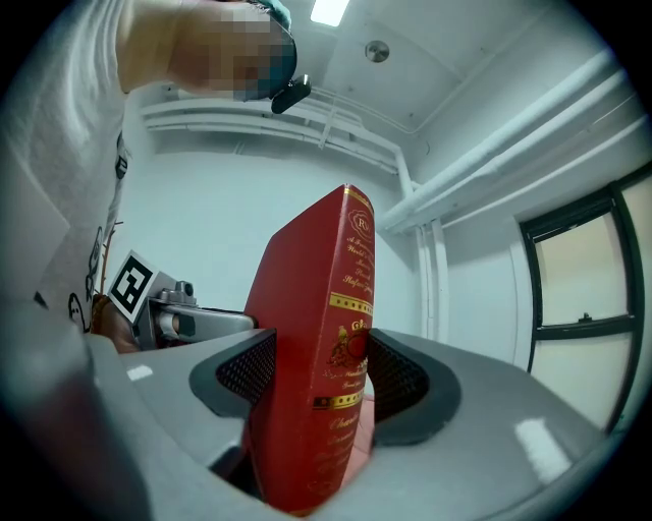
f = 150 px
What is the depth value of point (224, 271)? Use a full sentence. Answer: The range from the camera to point (224, 271) is 41.9 inches.
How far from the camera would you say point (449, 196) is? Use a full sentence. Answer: In camera coordinates, point (449, 196) has a depth of 36.3 inches.
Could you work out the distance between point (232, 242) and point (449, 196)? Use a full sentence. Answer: In the real scene, point (232, 242) and point (449, 196) are separated by 68.1 inches, point to point.
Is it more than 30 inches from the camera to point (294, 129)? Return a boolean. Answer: true
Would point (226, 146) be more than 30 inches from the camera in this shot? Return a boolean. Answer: true
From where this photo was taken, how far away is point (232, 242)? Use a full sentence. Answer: The z-distance from the camera to point (232, 242) is 44.5 inches.
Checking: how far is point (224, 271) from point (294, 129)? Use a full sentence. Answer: The estimated distance from point (294, 129) to point (224, 271) is 55.2 inches.
